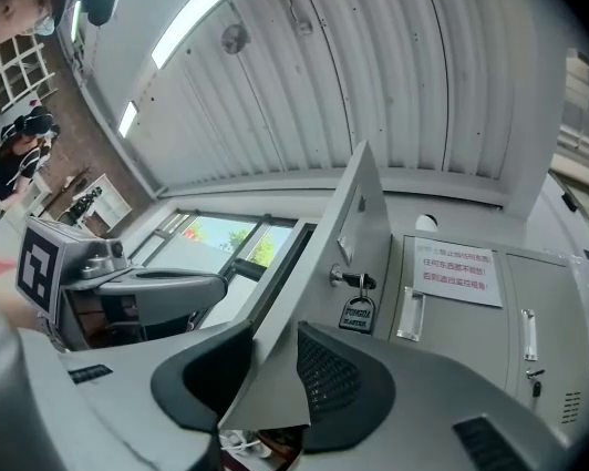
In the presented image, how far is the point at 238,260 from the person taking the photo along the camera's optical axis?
1467mm

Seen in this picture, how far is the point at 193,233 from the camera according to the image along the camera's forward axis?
2282 mm

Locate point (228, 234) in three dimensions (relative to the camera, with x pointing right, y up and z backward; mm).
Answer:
(-824, 15, -1986)

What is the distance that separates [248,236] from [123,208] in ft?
11.577

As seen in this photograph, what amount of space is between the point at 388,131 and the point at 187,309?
146.1 centimetres

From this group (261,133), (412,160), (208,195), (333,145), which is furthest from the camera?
(208,195)

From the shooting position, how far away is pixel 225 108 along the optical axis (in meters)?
1.363

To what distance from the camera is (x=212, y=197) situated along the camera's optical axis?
7.061ft

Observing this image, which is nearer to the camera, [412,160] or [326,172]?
[412,160]

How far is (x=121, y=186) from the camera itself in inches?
100.45

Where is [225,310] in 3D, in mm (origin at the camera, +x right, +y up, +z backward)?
(-546, -610, -1198)

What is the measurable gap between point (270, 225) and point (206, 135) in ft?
4.580

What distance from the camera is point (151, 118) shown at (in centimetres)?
175.9

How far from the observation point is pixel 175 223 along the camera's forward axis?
281.9 cm

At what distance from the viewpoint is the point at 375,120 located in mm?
1023

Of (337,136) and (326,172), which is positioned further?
(326,172)

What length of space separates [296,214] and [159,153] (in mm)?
2938
